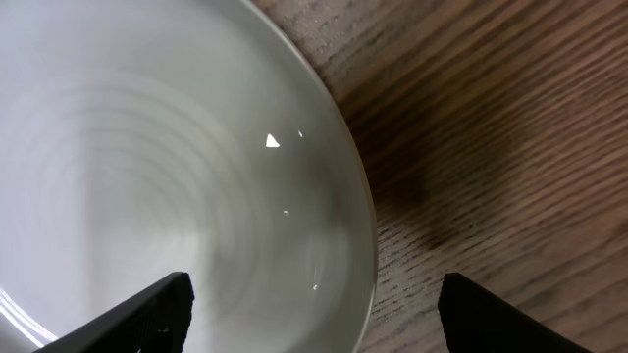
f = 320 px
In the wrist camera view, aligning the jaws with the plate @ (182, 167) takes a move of 4.6 centimetres to the left and 2.7 centimetres up.
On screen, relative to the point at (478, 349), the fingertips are higher.
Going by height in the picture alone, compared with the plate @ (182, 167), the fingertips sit lower.
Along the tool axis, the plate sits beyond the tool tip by 3.2 centimetres.
